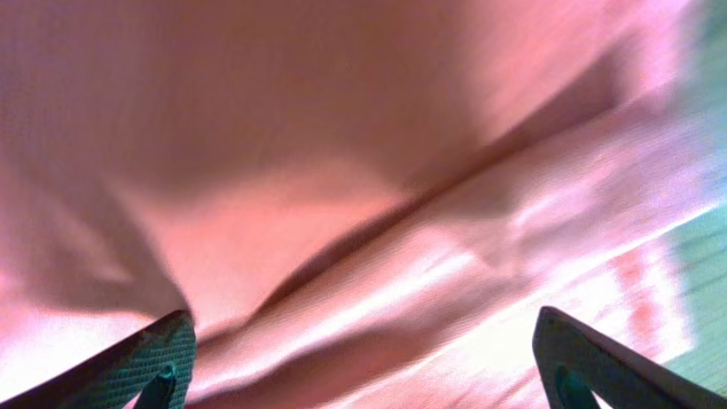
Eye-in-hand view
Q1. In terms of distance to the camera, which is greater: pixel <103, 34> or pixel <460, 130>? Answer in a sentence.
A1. The farther one is pixel <460, 130>.

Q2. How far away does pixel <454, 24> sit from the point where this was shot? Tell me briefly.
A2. Close to 88 millimeters.

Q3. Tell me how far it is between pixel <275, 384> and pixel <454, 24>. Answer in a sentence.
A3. It comes to 129 millimeters.

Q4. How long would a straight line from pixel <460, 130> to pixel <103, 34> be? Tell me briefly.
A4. Close to 85 millimeters.

